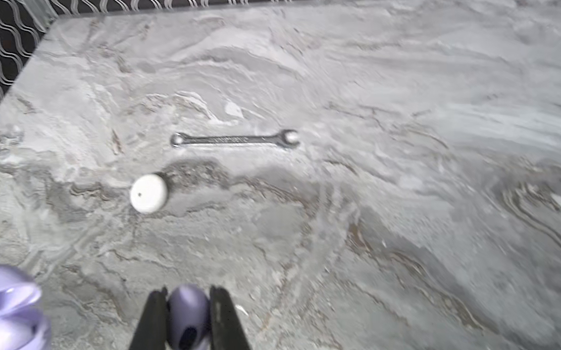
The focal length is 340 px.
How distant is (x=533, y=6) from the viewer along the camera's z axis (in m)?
0.544

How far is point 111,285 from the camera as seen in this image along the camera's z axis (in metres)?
0.386

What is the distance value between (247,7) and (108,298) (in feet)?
1.641

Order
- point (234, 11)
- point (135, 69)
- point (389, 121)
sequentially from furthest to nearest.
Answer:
point (234, 11)
point (135, 69)
point (389, 121)

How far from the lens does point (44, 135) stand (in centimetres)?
48.7

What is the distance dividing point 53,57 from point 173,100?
1.041ft

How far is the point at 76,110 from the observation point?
0.509 meters

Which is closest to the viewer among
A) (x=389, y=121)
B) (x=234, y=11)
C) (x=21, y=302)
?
(x=21, y=302)

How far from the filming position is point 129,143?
473 mm

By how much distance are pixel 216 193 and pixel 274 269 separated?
0.108 m

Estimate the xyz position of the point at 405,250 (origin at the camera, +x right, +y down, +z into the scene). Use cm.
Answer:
(11.7, 6.7, 40.2)

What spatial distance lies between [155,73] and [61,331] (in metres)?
0.375

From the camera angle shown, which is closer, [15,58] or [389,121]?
[389,121]

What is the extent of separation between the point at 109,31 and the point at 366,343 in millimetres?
628

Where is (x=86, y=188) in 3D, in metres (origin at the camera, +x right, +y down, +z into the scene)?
(-0.276, 0.022, 0.442)

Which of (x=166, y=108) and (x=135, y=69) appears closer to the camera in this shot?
(x=166, y=108)

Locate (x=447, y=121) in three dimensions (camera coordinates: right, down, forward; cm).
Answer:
(19.0, -6.5, 46.9)

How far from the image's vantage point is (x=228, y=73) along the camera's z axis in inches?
20.59

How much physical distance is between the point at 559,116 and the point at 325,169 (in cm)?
25.3

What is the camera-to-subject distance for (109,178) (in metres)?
0.447

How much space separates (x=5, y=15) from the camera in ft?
1.866

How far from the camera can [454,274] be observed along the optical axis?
15.42 inches

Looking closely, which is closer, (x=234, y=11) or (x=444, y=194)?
(x=444, y=194)
